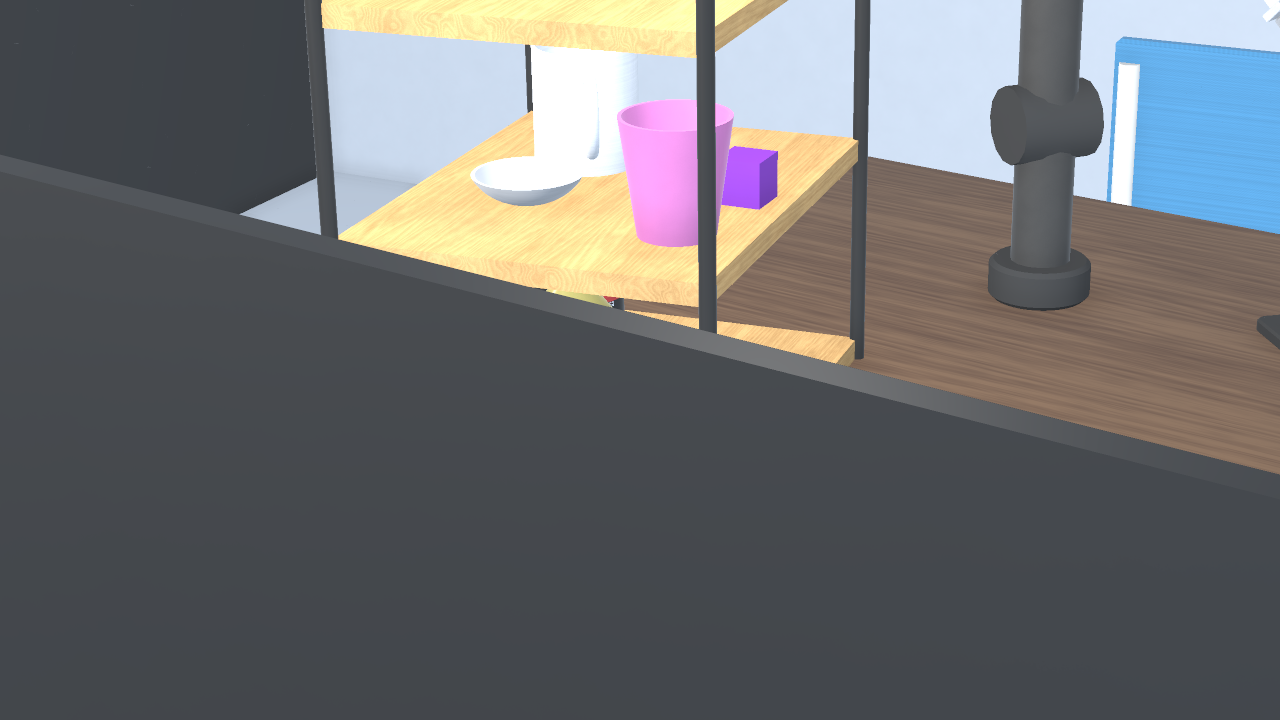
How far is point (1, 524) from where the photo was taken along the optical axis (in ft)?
4.397

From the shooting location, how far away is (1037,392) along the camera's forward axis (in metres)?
1.918

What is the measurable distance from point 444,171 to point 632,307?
0.314 m

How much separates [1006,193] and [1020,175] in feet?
1.100

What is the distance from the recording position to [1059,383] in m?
1.934

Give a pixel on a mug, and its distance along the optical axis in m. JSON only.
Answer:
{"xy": [582, 105], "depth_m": 1.819}

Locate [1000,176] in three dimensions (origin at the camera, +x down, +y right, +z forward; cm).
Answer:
(-36.4, 71.5, 465.5)

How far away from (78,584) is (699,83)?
0.526 m

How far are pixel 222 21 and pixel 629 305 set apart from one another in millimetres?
3080

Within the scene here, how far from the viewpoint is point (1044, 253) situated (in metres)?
2.087

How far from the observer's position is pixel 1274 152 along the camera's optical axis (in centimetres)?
299.2

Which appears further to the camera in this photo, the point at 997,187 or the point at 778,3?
the point at 997,187

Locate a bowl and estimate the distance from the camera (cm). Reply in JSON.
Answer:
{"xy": [527, 179], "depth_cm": 181.8}

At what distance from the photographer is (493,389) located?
3.488 ft

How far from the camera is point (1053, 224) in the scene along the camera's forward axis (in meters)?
2.078

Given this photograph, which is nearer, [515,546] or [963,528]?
[963,528]

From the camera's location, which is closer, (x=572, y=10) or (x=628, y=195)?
(x=572, y=10)

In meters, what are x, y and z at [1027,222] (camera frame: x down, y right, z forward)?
(-0.122, 0.344, 2.082)

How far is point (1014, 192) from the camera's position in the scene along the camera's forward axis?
2.089 m
